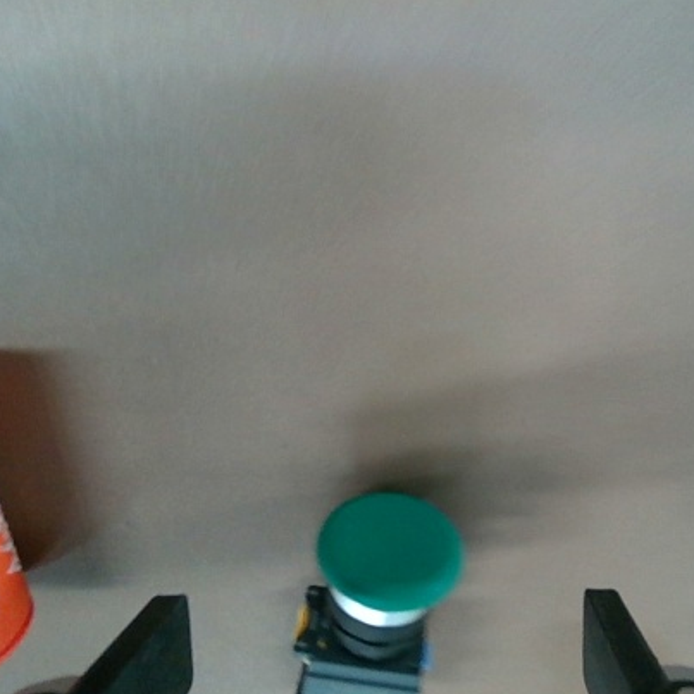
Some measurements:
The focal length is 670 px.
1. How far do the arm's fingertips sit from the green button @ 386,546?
0.016 metres
